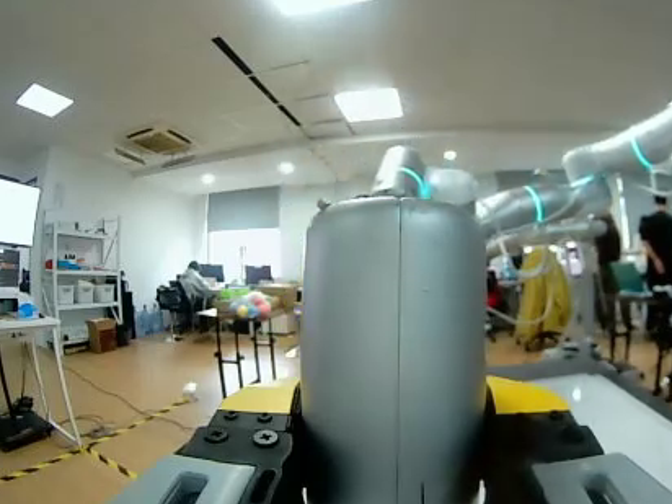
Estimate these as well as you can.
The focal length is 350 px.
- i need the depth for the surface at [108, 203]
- Roughly 13.8 feet.
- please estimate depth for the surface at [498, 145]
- Roughly 13.1 feet.
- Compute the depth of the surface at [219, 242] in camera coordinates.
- Roughly 18.3 feet.
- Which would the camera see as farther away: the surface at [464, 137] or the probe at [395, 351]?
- The surface at [464, 137].
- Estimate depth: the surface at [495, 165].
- Roughly 15.4 feet.
